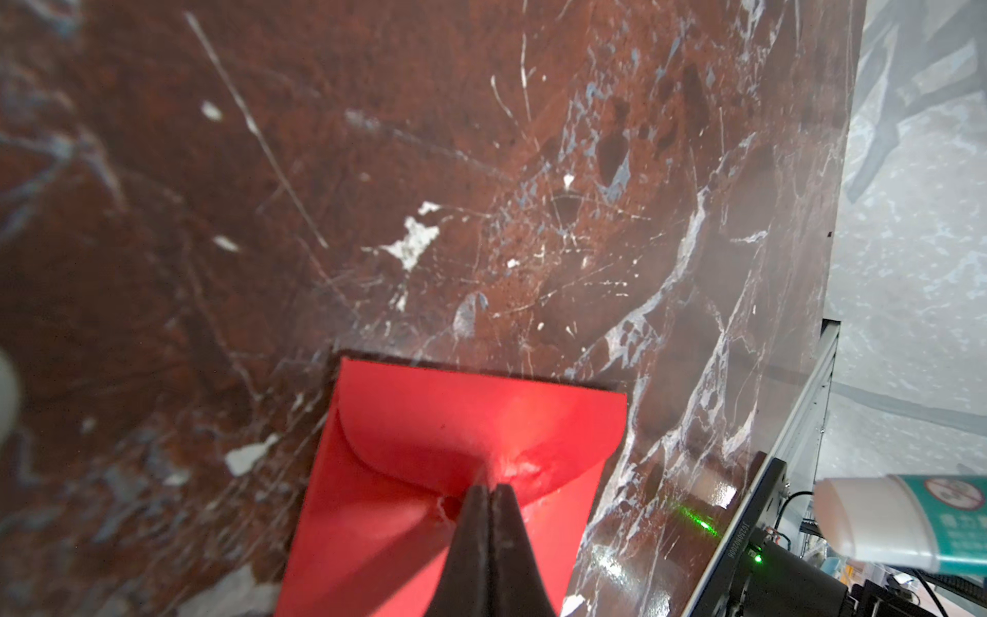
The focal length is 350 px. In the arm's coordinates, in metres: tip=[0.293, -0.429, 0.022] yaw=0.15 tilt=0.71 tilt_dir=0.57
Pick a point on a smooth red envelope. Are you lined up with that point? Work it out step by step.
Smooth red envelope: at (454, 416)
Going straight down, the gripper lands at: (475, 486)
Gap right in the picture: about -0.008 m
Gap up in the picture: about 0.026 m
Picture right, in the arm's axes = (cos(yaw), sin(yaw)) = (cos(0.15), sin(0.15)) = (0.989, 0.149)
Picture up, in the arm's axes = (-sin(yaw), cos(yaw)) = (-0.149, 0.989)
Move = gap right * picture right + gap up * picture up = -0.008 * (0.989, 0.149) + 0.026 * (-0.149, 0.989) = (-0.012, 0.025) m
Goal = tip + move = (0.293, -0.429) + (-0.012, 0.025) = (0.281, -0.404) m
Length of the move = sqrt((-0.012)^2 + 0.025^2) = 0.028 m
Lined up (within 0.02 m)? 0.028 >= 0.02, so no
